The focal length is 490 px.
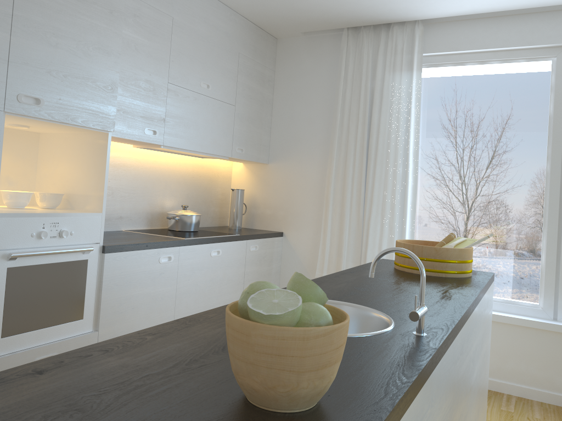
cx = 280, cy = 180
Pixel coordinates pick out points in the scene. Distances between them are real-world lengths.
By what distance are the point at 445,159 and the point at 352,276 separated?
201 cm

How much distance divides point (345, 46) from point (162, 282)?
2411 millimetres

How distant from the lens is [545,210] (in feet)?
11.2

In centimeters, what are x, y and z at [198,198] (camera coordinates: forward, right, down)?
(417, -70, 16)

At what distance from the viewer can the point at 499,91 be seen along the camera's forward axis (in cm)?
363

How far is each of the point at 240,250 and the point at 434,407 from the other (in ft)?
8.69

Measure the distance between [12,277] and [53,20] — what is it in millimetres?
1165

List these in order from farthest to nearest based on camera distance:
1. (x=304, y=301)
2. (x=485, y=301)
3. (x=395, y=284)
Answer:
(x=485, y=301) → (x=395, y=284) → (x=304, y=301)

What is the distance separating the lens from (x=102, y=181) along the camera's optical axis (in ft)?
8.38

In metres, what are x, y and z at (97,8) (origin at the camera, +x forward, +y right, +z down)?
(2.43, -0.92, -0.86)

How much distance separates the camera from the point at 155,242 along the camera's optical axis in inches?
113

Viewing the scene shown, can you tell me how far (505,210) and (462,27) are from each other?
4.64ft

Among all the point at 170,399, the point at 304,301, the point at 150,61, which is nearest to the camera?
the point at 170,399

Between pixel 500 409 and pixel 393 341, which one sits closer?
pixel 393 341

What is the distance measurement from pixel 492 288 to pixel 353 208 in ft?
5.21

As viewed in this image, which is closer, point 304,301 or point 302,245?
point 304,301

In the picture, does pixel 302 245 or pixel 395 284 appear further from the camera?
pixel 302 245

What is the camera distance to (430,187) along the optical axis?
382 cm

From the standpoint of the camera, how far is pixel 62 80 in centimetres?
227

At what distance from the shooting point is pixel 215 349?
102cm

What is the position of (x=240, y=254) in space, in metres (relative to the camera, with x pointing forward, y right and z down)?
(3.70, -0.31, 0.57)

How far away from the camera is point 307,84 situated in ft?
14.0

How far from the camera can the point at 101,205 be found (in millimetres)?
2546
